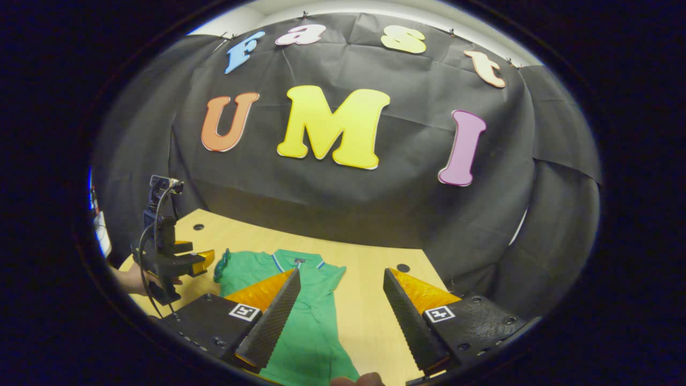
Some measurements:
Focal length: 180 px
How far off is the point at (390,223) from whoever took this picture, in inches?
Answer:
24.1 inches
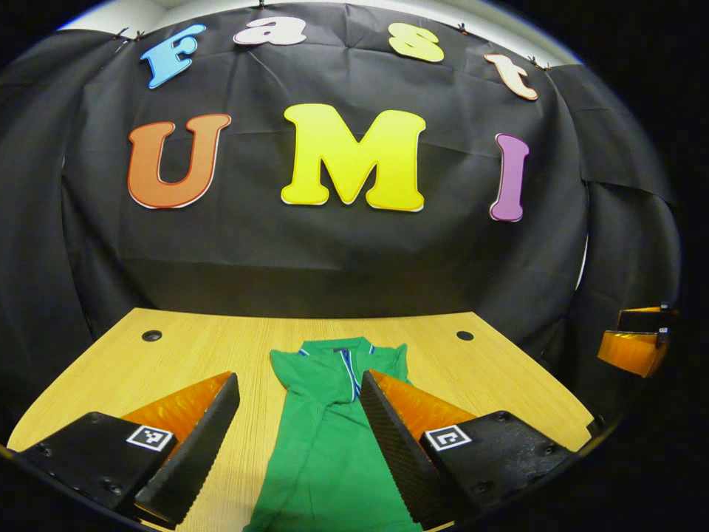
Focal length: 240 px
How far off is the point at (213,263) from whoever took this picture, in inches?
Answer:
18.6 inches
